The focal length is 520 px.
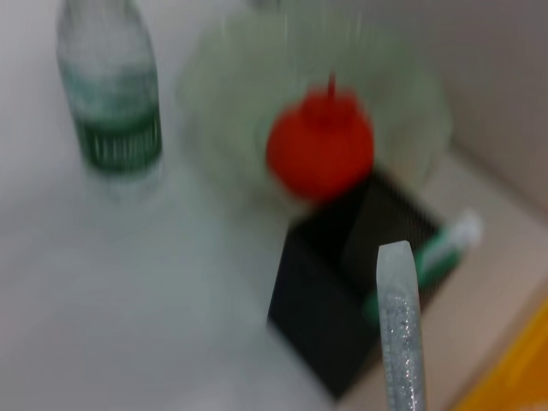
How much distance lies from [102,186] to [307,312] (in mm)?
195

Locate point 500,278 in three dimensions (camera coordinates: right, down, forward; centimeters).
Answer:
(16.8, 5.5, 39.9)

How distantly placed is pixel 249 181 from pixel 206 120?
0.059 meters

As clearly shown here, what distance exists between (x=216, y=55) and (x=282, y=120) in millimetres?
90

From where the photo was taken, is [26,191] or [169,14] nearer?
[26,191]

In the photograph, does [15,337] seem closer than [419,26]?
Yes

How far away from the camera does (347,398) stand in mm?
334

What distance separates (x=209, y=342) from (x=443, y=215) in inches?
8.47

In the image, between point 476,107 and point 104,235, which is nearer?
point 104,235

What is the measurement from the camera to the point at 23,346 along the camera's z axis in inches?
12.89

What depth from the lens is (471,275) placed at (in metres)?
0.398

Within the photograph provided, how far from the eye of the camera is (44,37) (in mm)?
480

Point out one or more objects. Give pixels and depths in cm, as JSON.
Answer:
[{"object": "holder", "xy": [334, 300], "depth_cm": 27.6}]

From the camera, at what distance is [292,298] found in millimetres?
313

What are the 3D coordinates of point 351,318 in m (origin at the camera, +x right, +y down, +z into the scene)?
(0.037, 0.059, 0.271)

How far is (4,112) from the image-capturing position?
0.427 m

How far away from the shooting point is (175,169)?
418 millimetres

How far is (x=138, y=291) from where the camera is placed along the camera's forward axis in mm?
357
